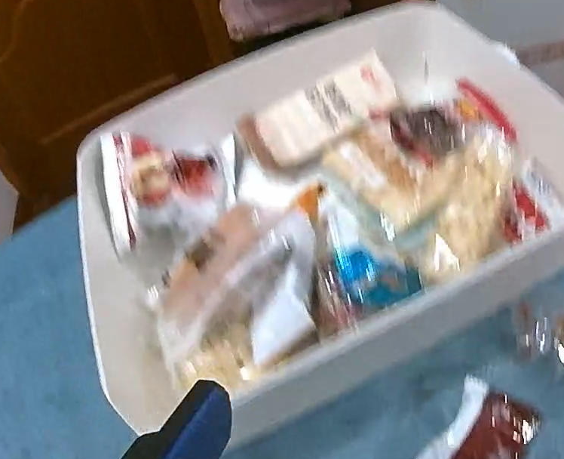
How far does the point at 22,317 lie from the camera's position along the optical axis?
1.184 feet

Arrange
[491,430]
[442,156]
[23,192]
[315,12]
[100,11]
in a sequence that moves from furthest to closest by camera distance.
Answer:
[23,192], [100,11], [315,12], [442,156], [491,430]

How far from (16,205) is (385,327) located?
1.66 metres

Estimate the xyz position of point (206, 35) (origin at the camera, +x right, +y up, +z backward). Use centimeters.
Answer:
(-25.2, 58.0, -132.2)

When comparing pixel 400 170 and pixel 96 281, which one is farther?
pixel 400 170

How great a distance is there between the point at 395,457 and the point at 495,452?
0.181 feet

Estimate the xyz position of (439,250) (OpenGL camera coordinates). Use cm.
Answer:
(7.9, -1.0, -22.4)

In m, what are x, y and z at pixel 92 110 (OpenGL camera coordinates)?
(-0.639, 0.386, -1.410)

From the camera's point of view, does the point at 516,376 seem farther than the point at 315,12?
No

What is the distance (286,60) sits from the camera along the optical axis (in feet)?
1.15

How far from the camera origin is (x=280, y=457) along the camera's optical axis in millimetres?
244

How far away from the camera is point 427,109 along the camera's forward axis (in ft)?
1.04

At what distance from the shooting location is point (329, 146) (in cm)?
34.5

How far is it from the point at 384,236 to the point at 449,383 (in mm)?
100

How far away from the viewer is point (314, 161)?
0.35 m

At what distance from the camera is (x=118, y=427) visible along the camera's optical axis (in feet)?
0.92

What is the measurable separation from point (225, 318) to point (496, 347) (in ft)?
0.52

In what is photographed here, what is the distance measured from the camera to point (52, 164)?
4.914 ft

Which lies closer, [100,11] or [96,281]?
[96,281]

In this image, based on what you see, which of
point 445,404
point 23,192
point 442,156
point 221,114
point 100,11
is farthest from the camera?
point 23,192

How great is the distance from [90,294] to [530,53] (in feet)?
3.35

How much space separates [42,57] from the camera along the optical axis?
1.22 meters

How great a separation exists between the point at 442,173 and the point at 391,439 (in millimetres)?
172
